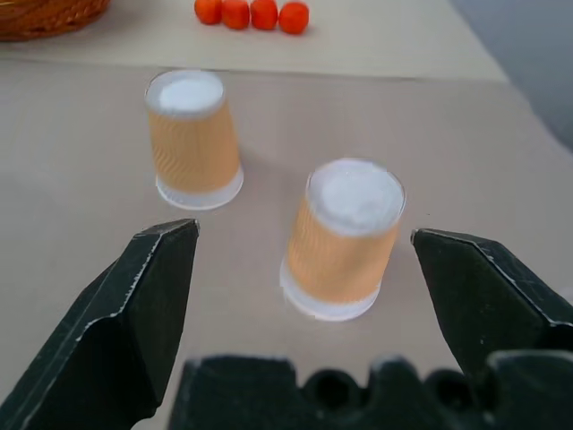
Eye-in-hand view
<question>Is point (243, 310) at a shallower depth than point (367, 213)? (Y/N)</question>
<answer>N</answer>
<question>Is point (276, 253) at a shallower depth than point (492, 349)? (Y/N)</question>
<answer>N</answer>
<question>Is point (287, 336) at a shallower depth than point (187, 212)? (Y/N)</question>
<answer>Y</answer>
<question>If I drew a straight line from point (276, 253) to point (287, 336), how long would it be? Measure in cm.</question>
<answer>About 6.4 cm</answer>
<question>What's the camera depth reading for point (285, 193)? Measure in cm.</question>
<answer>About 30.7 cm</answer>
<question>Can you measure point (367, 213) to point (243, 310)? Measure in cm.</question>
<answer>About 10.6 cm</answer>
